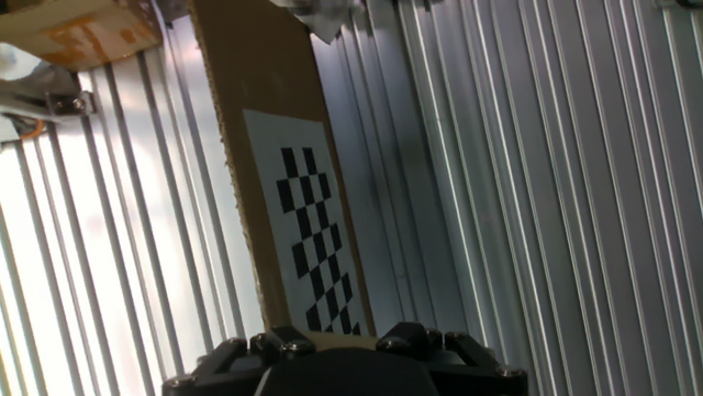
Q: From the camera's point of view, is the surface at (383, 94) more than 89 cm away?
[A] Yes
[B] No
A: B
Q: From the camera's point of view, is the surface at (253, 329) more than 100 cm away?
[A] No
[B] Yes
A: A
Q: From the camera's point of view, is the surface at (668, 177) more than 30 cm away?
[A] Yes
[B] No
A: A
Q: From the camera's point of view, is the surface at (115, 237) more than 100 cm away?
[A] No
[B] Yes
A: A
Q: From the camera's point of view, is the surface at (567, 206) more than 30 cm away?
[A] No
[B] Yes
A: B
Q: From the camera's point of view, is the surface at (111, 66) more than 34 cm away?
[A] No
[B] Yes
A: B
